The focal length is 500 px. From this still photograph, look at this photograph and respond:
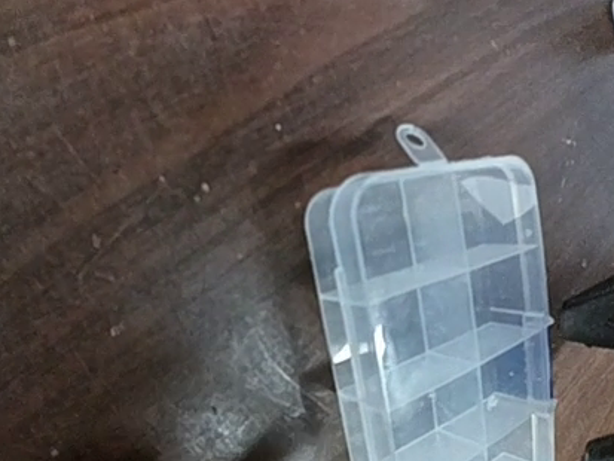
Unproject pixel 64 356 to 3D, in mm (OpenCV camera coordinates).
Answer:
(-48, 24, 89)

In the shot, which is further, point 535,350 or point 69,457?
point 535,350

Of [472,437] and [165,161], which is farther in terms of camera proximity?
[472,437]

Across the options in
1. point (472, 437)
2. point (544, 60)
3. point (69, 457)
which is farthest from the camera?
point (544, 60)

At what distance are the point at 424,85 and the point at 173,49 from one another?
0.07m

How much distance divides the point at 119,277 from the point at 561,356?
161 mm

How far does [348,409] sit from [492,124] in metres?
0.10

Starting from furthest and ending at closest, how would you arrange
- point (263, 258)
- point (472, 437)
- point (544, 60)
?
point (544, 60)
point (472, 437)
point (263, 258)

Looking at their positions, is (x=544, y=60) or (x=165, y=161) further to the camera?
(x=544, y=60)

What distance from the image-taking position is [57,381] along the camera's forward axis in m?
0.09

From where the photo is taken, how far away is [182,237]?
0.10m

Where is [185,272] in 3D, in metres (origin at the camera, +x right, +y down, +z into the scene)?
(-0.026, 0.009, 0.103)

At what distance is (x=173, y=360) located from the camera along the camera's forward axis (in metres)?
0.10

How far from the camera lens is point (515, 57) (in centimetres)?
16.2

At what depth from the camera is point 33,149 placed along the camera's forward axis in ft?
0.29

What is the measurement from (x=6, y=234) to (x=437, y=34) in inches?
5.05

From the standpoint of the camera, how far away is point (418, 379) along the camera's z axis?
0.12m

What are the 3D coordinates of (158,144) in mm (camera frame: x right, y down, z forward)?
(-31, -18, 101)

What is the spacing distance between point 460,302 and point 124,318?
0.09 metres

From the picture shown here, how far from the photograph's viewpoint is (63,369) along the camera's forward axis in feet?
0.29

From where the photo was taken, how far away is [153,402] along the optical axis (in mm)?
98

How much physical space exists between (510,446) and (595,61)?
0.17 m

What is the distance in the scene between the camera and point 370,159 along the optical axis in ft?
0.42
